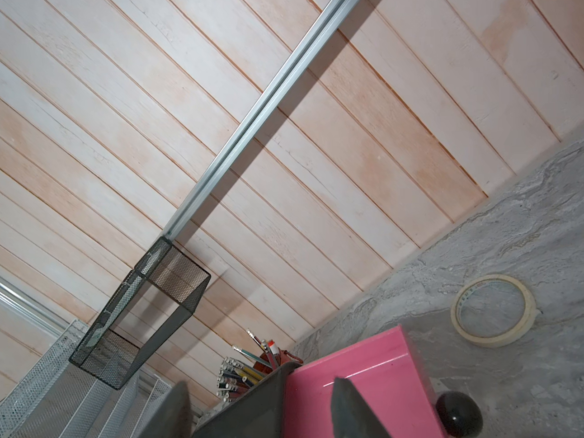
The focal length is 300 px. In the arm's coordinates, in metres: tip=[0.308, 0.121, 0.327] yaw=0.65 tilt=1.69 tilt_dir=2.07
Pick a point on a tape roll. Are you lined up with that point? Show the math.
Tape roll: at (493, 310)
Spot straight below the gripper: below the image
Offset right in the image: about 0.083 m
Offset up in the image: about 0.268 m
Image right, in the arm's axes = (cos(yaw), sin(yaw)) = (cos(0.65), sin(0.65)) = (0.796, 0.605)
Image up, in the arm's axes = (-sin(yaw), cos(yaw)) = (-0.605, 0.796)
Move = offset right * image right + offset up * image up = 0.083 * (0.796, 0.605) + 0.268 * (-0.605, 0.796) = (-0.096, 0.264) m
New position = tip + move = (0.308, 0.121) + (-0.096, 0.264) = (0.212, 0.385) m
Length of the move = sqrt((-0.096)^2 + 0.264^2) = 0.281 m
Lined up (within 0.02 m)? 0.281 >= 0.02, so no
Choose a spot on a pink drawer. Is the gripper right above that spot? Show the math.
Pink drawer: at (395, 399)
Spot straight below the gripper: below the image
Offset right in the image: about -0.040 m
Offset up in the image: about 0.154 m
Image right, in the arm's axes = (cos(yaw), sin(yaw)) = (cos(0.65), sin(0.65)) = (0.796, 0.605)
Image up, in the arm's axes = (-sin(yaw), cos(yaw)) = (-0.605, 0.796)
Move = offset right * image right + offset up * image up = -0.040 * (0.796, 0.605) + 0.154 * (-0.605, 0.796) = (-0.125, 0.098) m
New position = tip + move = (0.308, 0.121) + (-0.125, 0.098) = (0.183, 0.219) m
Length of the move = sqrt((-0.125)^2 + 0.098^2) = 0.159 m
Lined up (within 0.02 m)? 0.159 >= 0.02, so no
